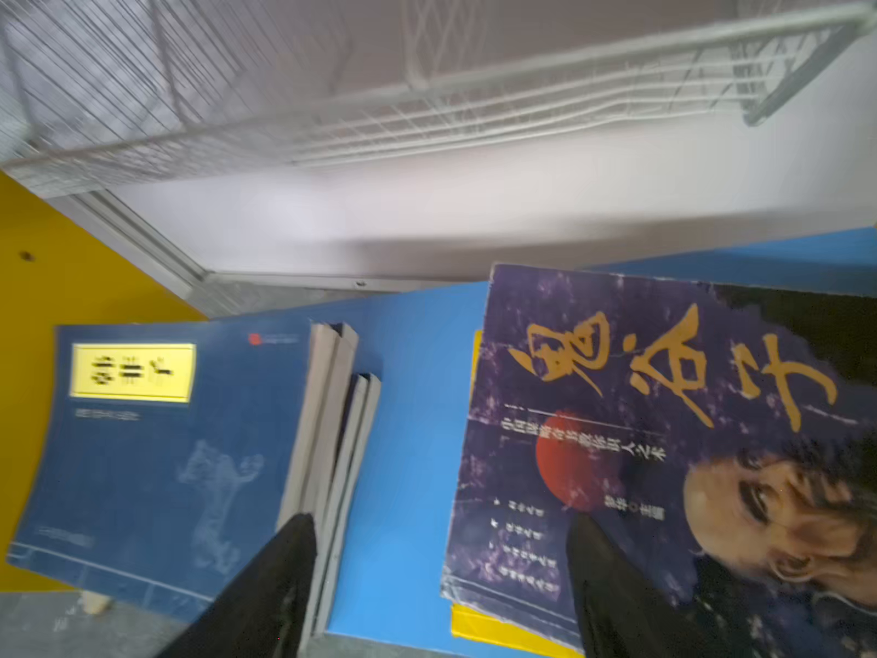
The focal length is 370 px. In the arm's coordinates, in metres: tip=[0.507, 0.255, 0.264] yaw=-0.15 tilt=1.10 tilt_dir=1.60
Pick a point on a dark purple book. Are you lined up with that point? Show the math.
Dark purple book: at (648, 426)
Going straight down, the gripper lands at: (490, 550)
Gap right in the picture ≈ 0.071 m
Gap up in the picture ≈ 0.040 m
Picture right, in the arm's axes = (cos(yaw), sin(yaw)) = (cos(-0.15), sin(-0.15)) = (0.989, -0.149)
Picture up, in the arm's axes = (-sin(yaw), cos(yaw)) = (0.149, 0.989)
Move = gap right · picture right + gap up · picture up = 0.071 · (0.989, -0.149) + 0.040 · (0.149, 0.989) = (0.076, 0.029) m
New position = tip + move = (0.507, 0.255) + (0.076, 0.029) = (0.583, 0.284) m
Distance to move = √(0.076² + 0.029²) = 0.081 m
Lined up (within 0.02 m)? 0.081 ≥ 0.02, so no
